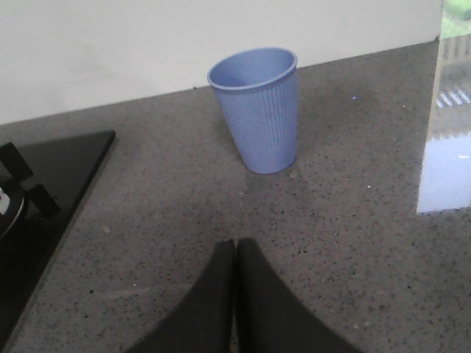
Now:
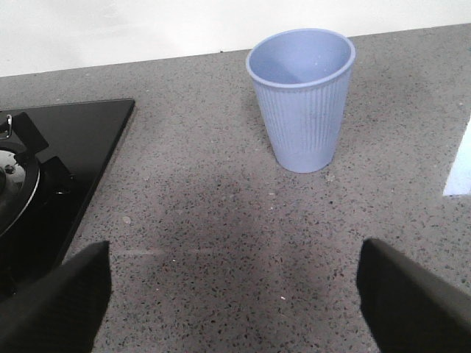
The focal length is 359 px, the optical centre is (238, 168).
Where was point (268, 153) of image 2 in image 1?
[237, 161]
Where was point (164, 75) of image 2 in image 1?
[142, 110]
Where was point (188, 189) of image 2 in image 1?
[164, 198]
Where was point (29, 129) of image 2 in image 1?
[15, 158]
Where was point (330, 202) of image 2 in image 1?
[294, 194]
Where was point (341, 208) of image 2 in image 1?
[303, 198]
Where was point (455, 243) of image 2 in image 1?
[405, 215]
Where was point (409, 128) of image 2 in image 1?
[360, 129]
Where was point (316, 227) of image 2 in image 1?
[281, 215]
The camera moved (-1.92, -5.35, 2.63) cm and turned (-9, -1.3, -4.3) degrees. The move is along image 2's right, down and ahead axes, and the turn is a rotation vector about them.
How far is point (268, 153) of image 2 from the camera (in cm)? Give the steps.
In image 1: (237, 161)
Lens distortion: small
With the camera's turn undone = (237, 161) rotated by (9, 1.3, 4.3) degrees = (248, 104)
Shift in y = 104 − 153 = -49 px
Pixels from centre = 104 − 168 = -64 px
Depth = (focal length × move down − pixels from centre × move ahead) / shift = (359 × (-5.35) − (-64) × 2.63) / (-49) = (-1920.65 − (-168.32)) / (-49) = -1752.33 / (-49) = 35.8 cm
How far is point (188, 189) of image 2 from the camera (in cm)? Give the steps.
In image 1: (164, 198)
Lens distortion: small
With the camera's turn undone = (164, 198) rotated by (9, 1.3, 4.3) degrees = (173, 136)
Shift in y = 136 − 189 = -53 px
Pixels from centre = 136 − 168 = -32 px
Depth = (focal length × move down − pixels from centre × move ahead) / shift = (359 × (-5.35) − (-32) × 2.63) / (-53) = (-1920.65 − (-84.16)) / (-53) = -1836.49 / (-53) = 34.7 cm
